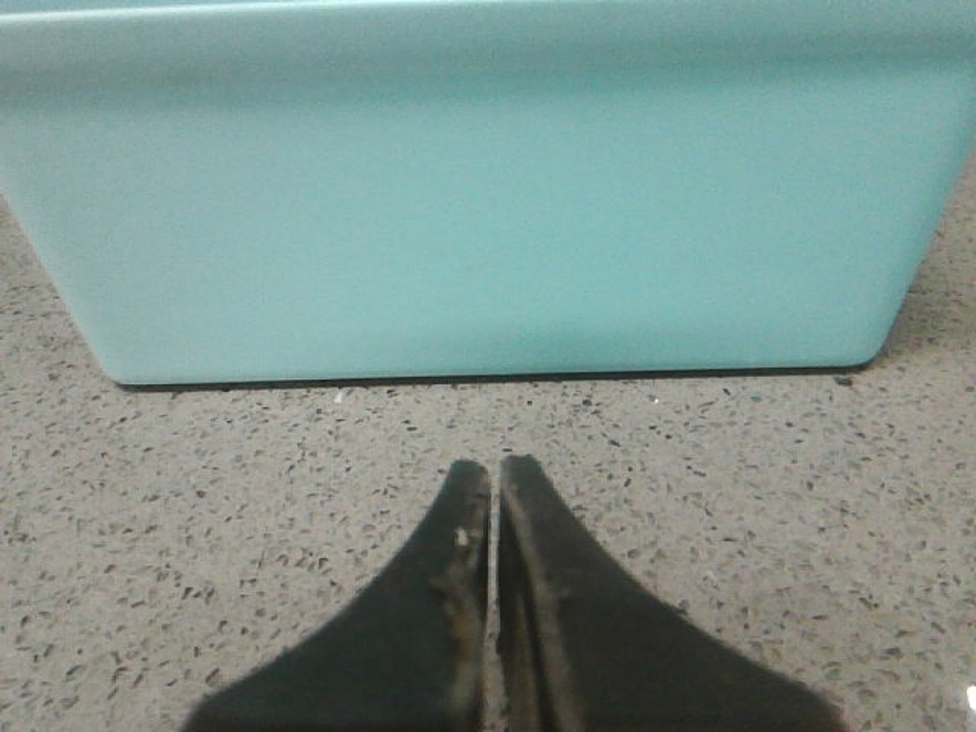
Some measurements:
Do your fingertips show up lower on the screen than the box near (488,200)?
Yes.

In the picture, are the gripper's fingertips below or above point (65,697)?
The gripper's fingertips appear above point (65,697) in the picture.

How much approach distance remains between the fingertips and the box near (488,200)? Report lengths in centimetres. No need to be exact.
8 cm ahead.

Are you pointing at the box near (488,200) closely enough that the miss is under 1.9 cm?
no

